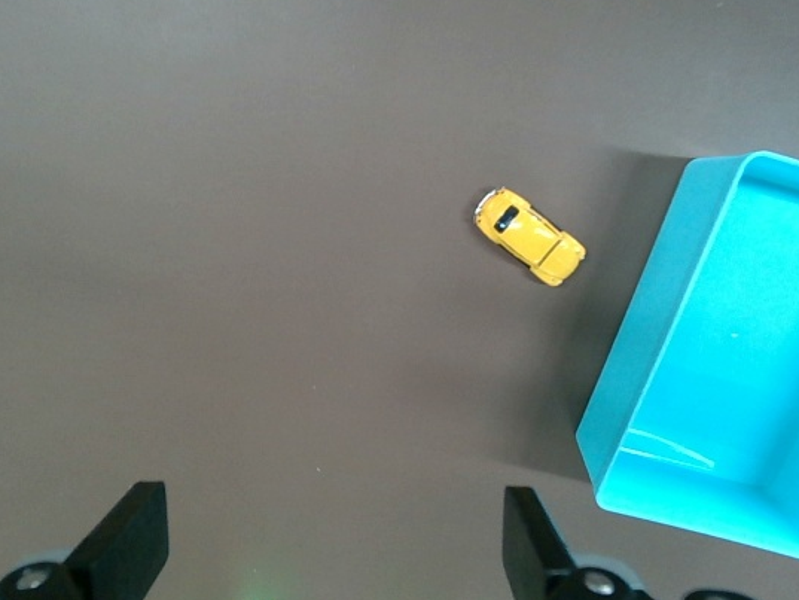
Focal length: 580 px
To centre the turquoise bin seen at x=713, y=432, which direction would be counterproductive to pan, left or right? Left.
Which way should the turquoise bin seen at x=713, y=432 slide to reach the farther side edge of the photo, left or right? Left.
